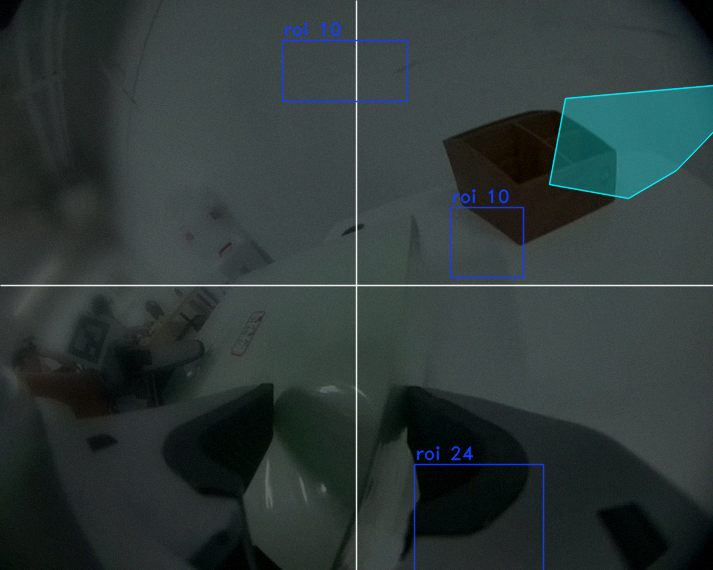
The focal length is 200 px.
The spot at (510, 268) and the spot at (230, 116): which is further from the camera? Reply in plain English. Checking the spot at (510, 268) against the spot at (230, 116), the farther from the camera turns out to be the spot at (230, 116).
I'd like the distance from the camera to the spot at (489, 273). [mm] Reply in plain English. The estimated depth of the spot at (489, 273) from the camera is 204 millimeters.
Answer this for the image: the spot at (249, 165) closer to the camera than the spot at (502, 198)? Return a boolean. False
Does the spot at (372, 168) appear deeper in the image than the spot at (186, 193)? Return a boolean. False
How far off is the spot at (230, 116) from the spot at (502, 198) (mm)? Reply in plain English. Measured in 3D, the distance from the spot at (502, 198) to the spot at (230, 116) is 1005 millimeters.
